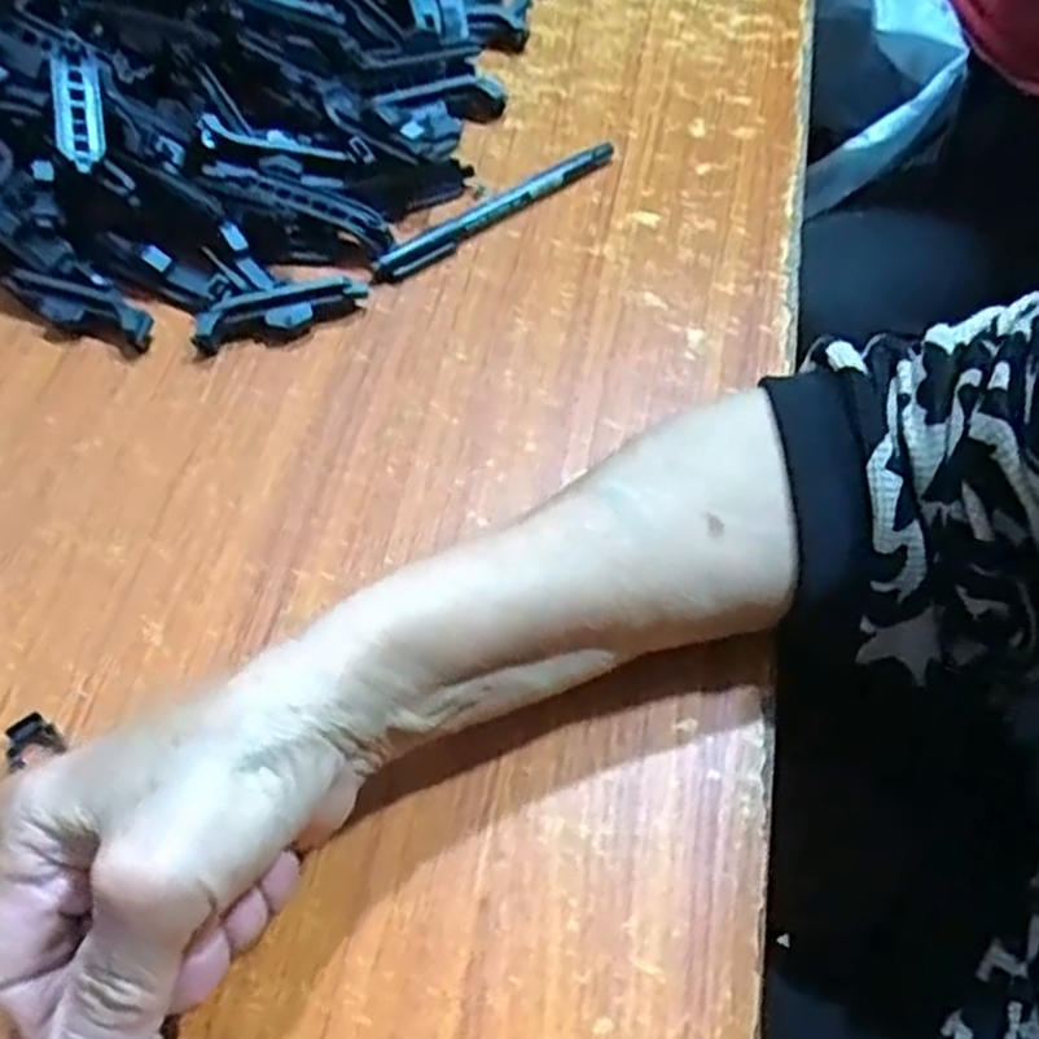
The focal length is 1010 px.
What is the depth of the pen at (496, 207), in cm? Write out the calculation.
Edge pixels: (374, 277), (614, 151)
True size parallel to the image plane ≈ 12.7 cm
Apparent size = √((614 − 374)² + (277 − 151)²) = 271 px
Distance = focal length × true size ÷ apparent size = 1010 × 12.7 ÷ 271 = 47.3 cm
